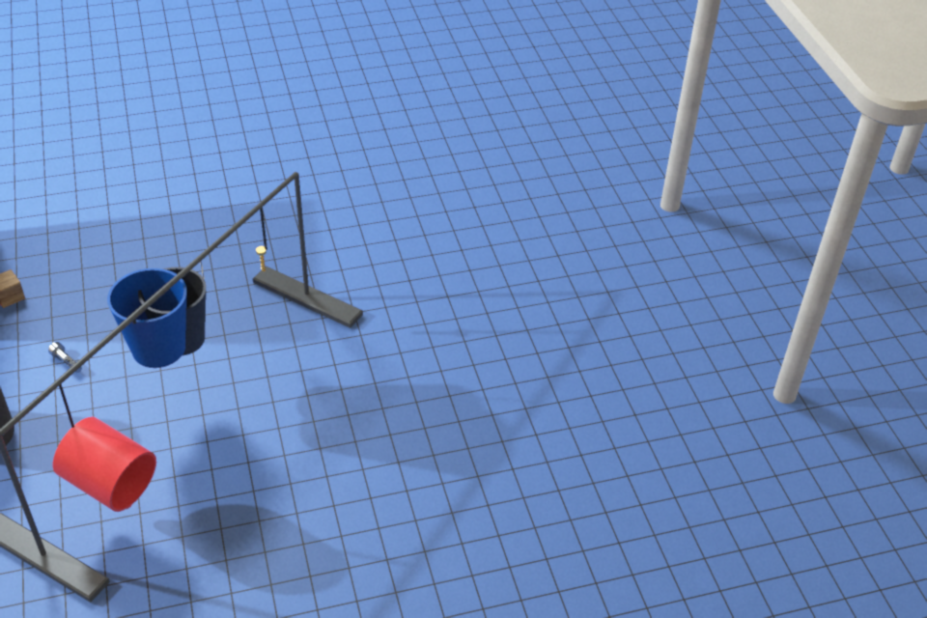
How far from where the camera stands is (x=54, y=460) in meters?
1.267

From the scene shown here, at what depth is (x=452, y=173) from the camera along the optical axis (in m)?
1.820

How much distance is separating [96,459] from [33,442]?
226 millimetres

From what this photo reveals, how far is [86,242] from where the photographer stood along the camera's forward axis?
1.688 meters

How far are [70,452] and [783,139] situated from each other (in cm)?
119.3

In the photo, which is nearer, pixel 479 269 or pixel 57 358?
pixel 57 358

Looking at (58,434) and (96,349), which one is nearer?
(96,349)

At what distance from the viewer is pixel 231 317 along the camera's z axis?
62.73 inches

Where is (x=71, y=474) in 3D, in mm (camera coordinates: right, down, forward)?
(-409, 173, 1262)

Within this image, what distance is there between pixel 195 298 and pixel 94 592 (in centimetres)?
34.7

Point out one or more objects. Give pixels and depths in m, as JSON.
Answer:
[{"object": "bolt", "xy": [60, 352], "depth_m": 1.521}, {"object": "mug", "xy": [103, 463], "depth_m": 1.250}]

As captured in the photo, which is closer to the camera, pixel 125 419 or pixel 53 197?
pixel 125 419

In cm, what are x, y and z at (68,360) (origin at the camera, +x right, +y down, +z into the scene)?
(-49.5, 6.5, 151.3)

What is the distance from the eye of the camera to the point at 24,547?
131.9 centimetres

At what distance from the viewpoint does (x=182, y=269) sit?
1.391 meters

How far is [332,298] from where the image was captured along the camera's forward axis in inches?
63.22

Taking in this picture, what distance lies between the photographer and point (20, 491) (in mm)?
1231

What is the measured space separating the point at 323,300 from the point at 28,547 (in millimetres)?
488
